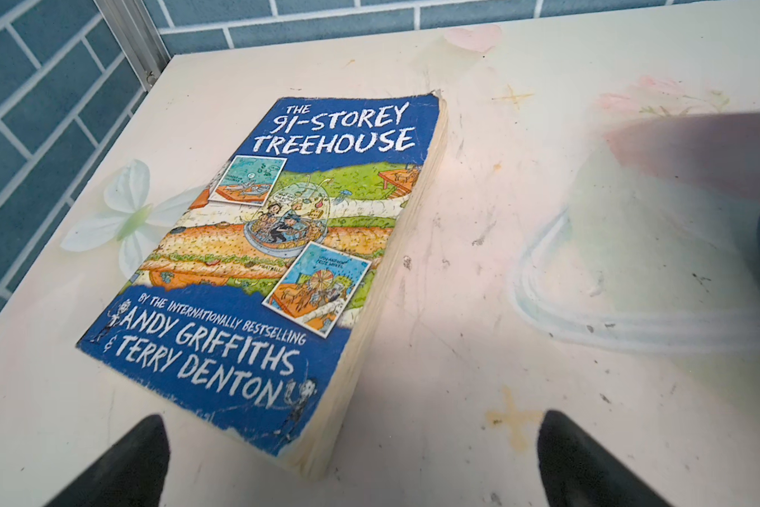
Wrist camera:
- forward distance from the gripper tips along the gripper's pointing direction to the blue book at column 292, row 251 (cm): 9.8
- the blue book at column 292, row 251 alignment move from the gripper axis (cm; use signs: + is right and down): -3.1, 2.1
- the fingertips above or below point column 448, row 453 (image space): above
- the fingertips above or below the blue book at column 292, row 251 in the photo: below
